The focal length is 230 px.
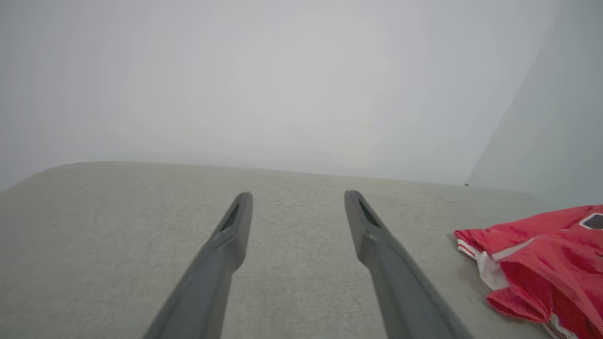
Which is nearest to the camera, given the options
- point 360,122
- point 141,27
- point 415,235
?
point 415,235

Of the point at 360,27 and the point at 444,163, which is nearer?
the point at 360,27

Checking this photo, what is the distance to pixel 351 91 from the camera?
52.0 cm

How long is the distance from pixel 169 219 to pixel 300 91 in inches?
14.00

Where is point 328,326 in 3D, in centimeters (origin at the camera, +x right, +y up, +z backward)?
(2.2, -13.5, -18.2)

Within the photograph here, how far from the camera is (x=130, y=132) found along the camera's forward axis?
480 millimetres

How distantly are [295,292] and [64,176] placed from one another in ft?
1.290

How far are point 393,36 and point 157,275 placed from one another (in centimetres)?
56.1

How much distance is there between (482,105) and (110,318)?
0.809m

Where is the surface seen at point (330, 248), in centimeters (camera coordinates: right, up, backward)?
(3.1, -9.5, -24.7)

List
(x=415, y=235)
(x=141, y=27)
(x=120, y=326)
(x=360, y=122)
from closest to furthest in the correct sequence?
(x=120, y=326)
(x=415, y=235)
(x=141, y=27)
(x=360, y=122)

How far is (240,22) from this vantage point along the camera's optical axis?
0.417 meters

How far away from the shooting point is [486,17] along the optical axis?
491 millimetres

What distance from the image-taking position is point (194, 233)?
0.817 ft

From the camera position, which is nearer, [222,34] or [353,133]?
[222,34]

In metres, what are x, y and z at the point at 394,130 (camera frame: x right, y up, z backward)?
(0.239, 0.076, -0.589)

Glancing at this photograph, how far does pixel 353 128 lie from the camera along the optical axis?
1.853ft

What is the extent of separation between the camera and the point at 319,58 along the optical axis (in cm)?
47.6

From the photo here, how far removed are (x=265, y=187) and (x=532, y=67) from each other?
2.437ft

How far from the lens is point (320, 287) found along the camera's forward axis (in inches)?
8.23

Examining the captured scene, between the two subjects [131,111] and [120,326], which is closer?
[120,326]

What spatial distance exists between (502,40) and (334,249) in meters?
0.646

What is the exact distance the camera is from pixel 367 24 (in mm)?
460
